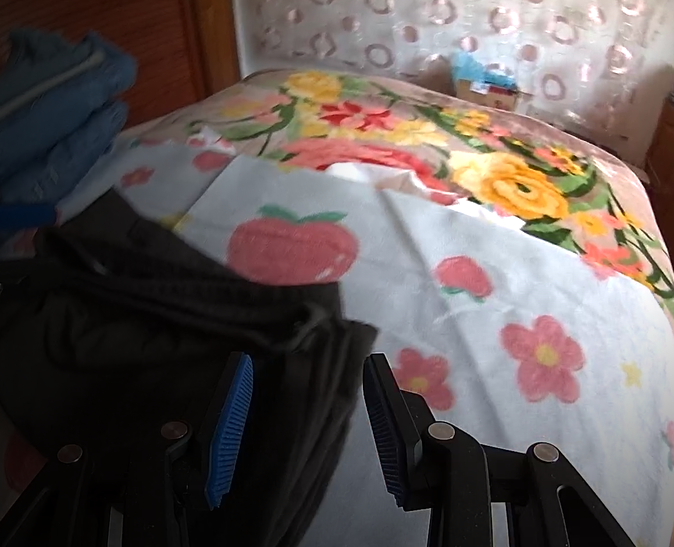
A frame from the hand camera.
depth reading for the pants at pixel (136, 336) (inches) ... 6.3
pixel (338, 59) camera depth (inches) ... 68.6
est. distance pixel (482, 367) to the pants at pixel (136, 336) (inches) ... 6.8
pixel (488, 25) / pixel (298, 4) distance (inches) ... 38.8
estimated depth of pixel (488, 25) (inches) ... 52.7
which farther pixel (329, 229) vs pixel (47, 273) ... pixel (329, 229)
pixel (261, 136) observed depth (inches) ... 32.4
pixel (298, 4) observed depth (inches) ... 62.0
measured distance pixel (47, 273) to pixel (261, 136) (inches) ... 30.1
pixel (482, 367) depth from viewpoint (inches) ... 6.7
